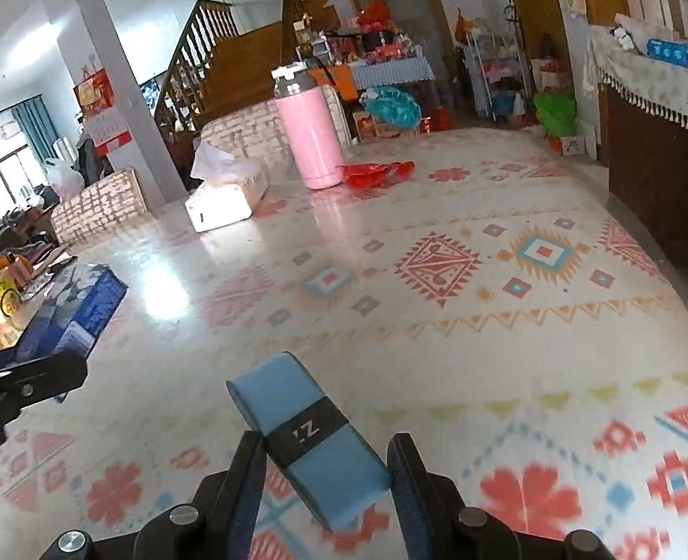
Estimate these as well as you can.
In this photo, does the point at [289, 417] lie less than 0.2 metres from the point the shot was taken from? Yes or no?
Yes
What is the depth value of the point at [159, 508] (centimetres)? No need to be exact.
Roughly 18 centimetres
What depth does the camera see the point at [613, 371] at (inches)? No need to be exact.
Roughly 7 inches
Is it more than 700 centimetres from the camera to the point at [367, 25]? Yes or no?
No
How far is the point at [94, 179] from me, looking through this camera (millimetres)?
Roughly 2744 millimetres
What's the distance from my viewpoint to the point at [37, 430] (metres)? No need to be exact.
Roughly 0.27 metres
